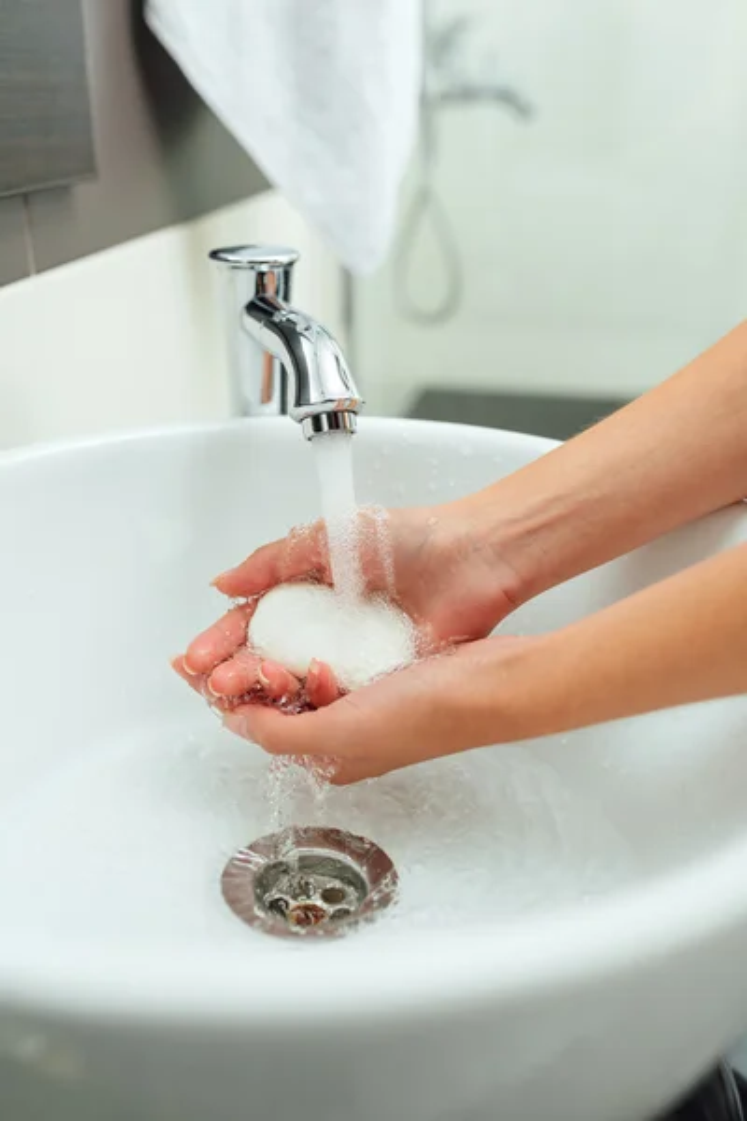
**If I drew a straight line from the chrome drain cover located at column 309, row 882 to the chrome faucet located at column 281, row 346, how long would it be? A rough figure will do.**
24 centimeters

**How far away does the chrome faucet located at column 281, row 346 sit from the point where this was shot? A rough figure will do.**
70 centimeters

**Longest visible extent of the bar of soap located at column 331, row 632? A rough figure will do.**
7 centimeters

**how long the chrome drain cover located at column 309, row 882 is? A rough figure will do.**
7 centimeters

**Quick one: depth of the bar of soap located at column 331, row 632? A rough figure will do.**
67 centimeters

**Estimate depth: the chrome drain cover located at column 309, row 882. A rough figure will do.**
65 centimeters

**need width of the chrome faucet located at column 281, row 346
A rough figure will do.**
5 centimeters

